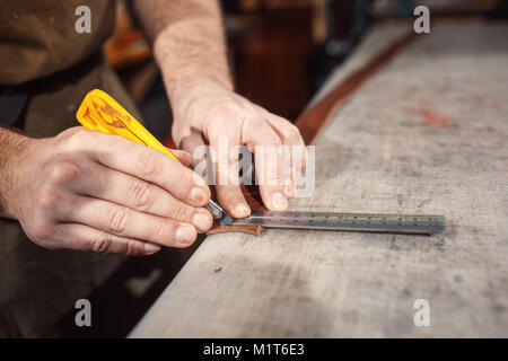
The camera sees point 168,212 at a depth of 444 millimetres.
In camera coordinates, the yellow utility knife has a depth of 457 millimetres.
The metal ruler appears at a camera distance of 444 millimetres.
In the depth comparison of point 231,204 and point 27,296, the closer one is point 231,204.
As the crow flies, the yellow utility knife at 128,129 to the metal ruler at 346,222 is 189 millimetres.
